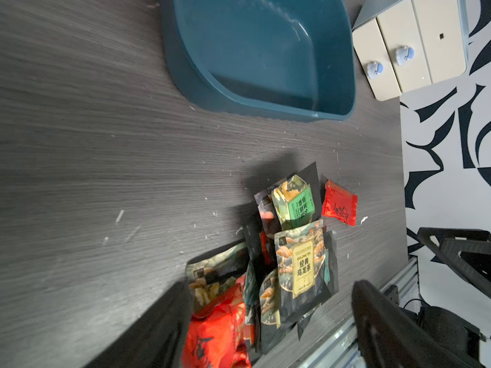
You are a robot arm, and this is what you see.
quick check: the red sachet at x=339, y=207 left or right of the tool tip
right
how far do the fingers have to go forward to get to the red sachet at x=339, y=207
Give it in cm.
approximately 22.5 cm
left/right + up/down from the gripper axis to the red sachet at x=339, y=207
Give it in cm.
12.3 cm to the right / 10.8 cm down
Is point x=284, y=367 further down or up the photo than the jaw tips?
down
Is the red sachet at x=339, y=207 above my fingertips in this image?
yes
